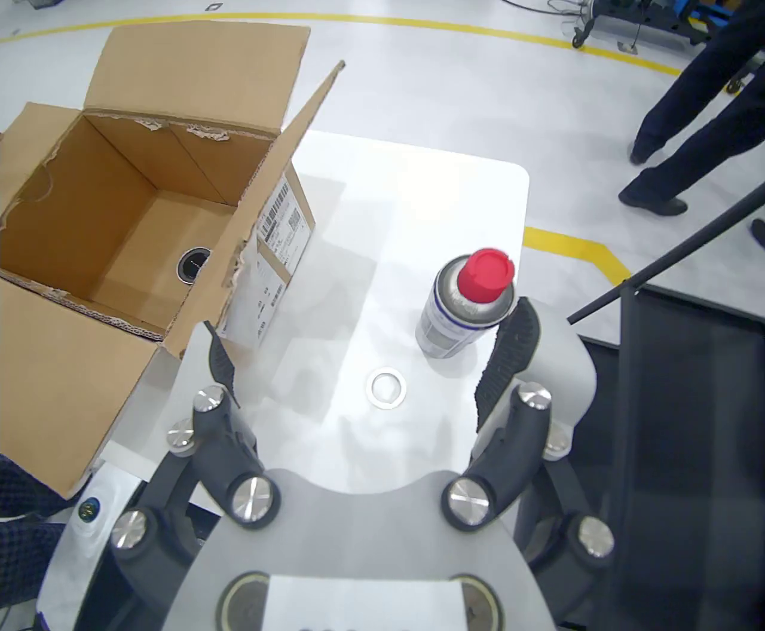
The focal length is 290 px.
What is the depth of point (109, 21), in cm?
199.8
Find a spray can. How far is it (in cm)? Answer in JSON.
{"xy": [471, 296], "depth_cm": 20.5}
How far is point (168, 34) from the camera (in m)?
0.31
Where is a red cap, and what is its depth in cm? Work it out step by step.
Location: (487, 272)
Endpoints: (465, 297), (505, 253)
Size in the image = sqrt((505 - 465)**2 + (297 - 253)**2) = 59 px
Physical size ~ 4.0 cm
Distance = focal length * physical size / size in the image = 290 * 4.0 / 59 = 19.7 cm
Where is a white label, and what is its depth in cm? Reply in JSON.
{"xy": [299, 603], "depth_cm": 4.2}
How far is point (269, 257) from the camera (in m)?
0.34
